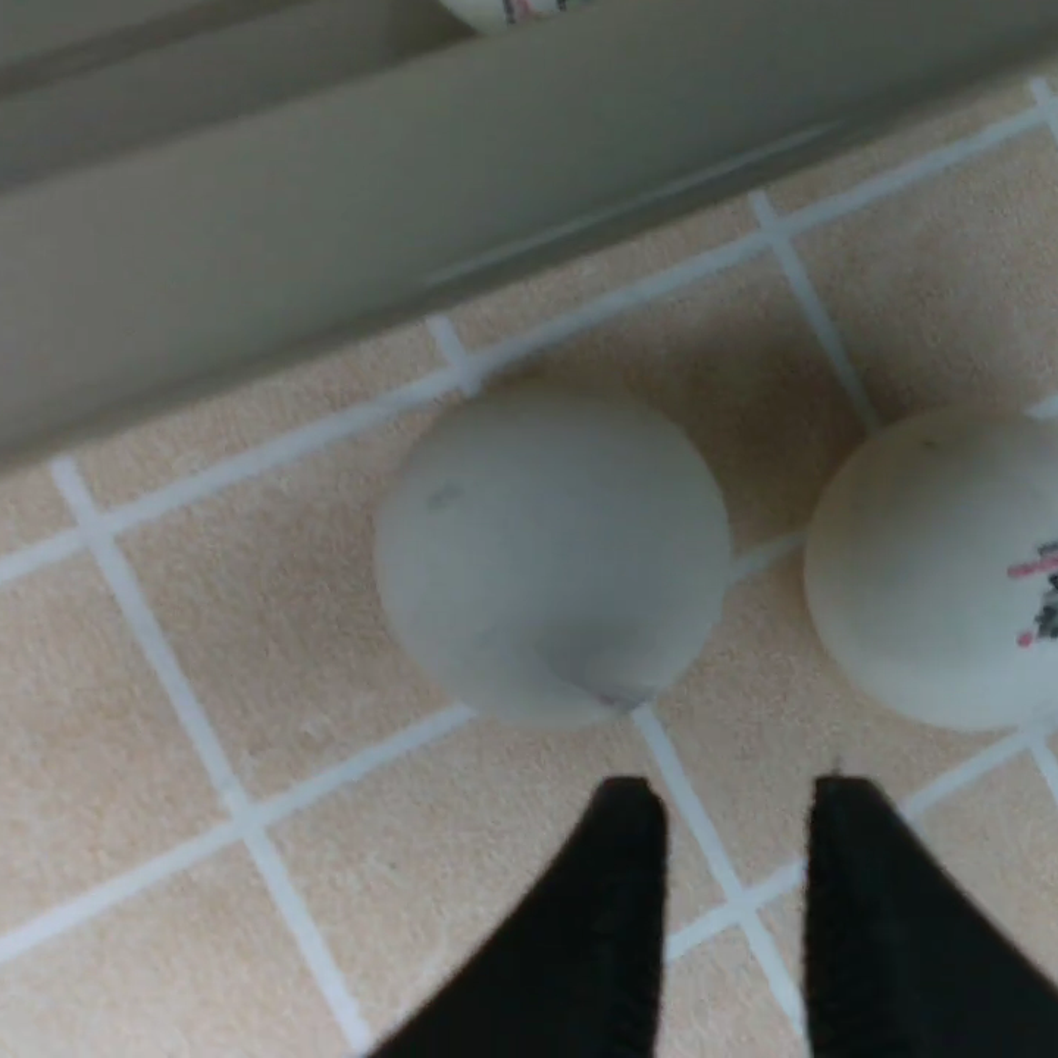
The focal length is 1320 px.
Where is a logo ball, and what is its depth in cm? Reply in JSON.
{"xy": [967, 567], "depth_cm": 14.5}
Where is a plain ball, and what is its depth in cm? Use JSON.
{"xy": [554, 559], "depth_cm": 13.5}
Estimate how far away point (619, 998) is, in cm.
8.1
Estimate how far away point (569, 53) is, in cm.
8.6
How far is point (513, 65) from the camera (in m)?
0.085
